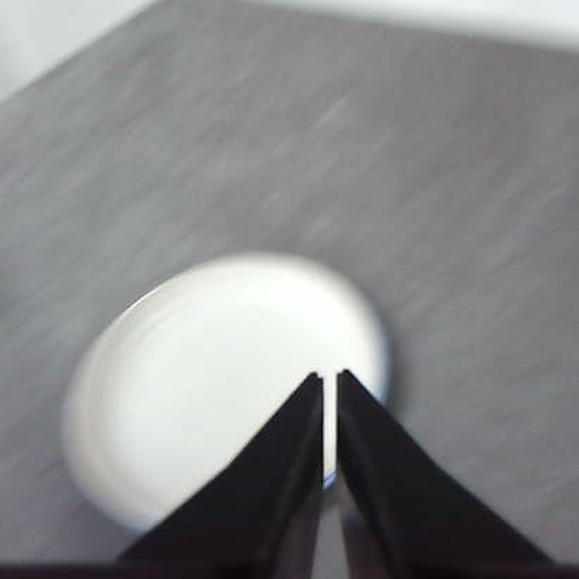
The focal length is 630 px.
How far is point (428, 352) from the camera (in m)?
0.457
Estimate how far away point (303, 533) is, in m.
0.093
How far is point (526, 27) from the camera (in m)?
0.736
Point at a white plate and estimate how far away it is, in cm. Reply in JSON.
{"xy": [182, 379], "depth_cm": 46.4}
